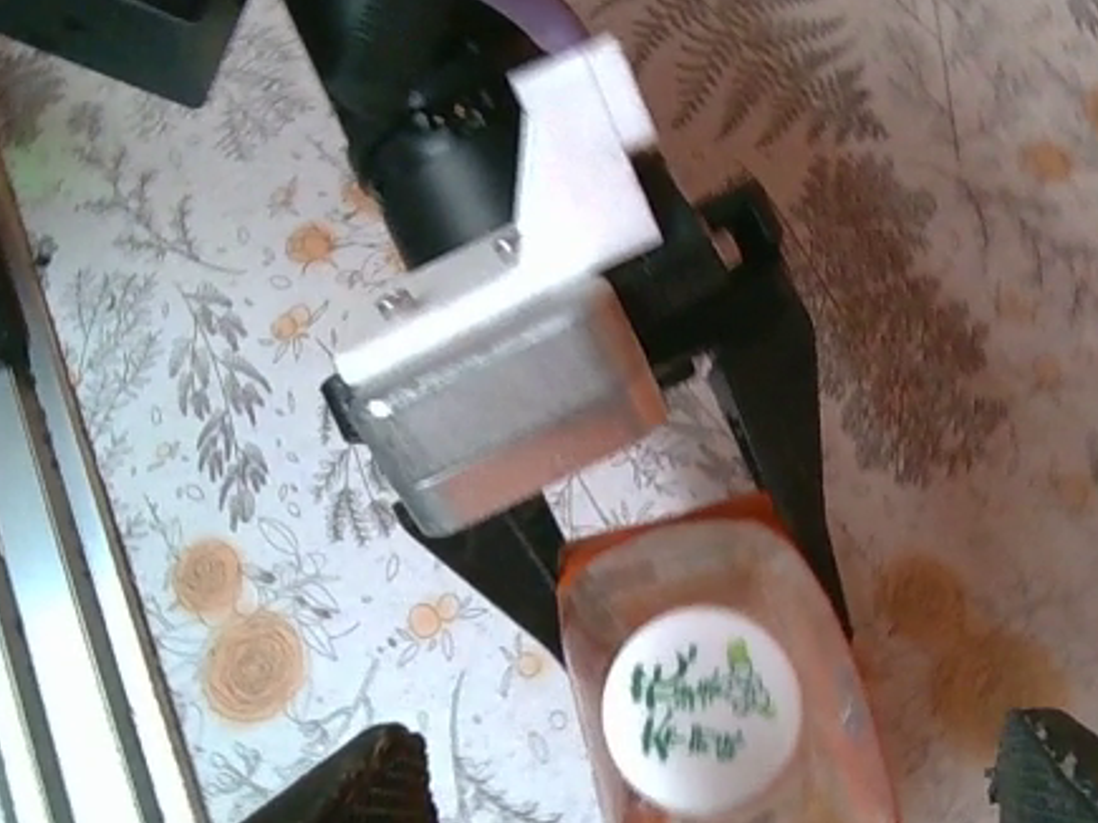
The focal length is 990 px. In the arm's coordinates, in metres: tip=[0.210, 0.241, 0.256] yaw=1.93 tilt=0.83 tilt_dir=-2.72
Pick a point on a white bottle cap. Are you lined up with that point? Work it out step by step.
White bottle cap: at (702, 728)
Where the gripper would land, going straight down: (735, 775)
Offset right in the image ≈ -0.005 m
Offset up in the image ≈ 0.006 m
Image right, in the arm's axes = (cos(yaw), sin(yaw)) = (cos(1.93), sin(1.93)) = (-0.352, 0.936)
Image up, in the arm's axes = (-sin(yaw), cos(yaw)) = (-0.936, -0.352)
Move = offset right × image right + offset up × image up = -0.005 × (-0.352, 0.936) + 0.006 × (-0.936, -0.352) = (-0.004, -0.007) m
Target = tip + move = (0.210, 0.241) + (-0.004, -0.007) = (0.206, 0.234) m
Distance to move = √((-0.004)² + (-0.007)²) = 0.008 m
Lined up (within 0.02 m)? 0.008 < 0.02, so yes
